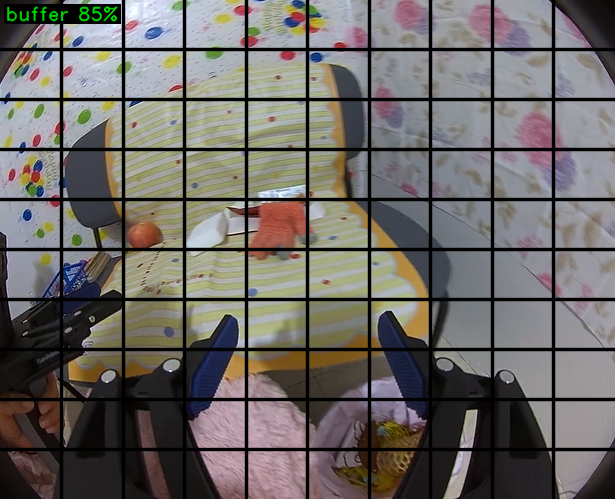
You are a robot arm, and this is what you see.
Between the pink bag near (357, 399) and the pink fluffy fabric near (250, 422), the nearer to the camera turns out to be the pink fluffy fabric.
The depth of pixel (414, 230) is 38cm.
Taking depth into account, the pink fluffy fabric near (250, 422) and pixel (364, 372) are 53cm apart.
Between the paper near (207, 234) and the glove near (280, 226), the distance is 13cm.
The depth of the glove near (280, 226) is 42cm.
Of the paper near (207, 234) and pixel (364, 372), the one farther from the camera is pixel (364, 372).
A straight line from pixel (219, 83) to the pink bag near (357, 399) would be 70cm long.
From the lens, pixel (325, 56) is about 55cm away.
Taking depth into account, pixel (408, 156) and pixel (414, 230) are 35cm apart.
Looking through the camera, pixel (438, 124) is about 46cm away.
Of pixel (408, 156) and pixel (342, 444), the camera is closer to pixel (342, 444).
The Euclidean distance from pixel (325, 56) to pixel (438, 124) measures 42cm.
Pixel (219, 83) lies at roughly 40cm from the camera.
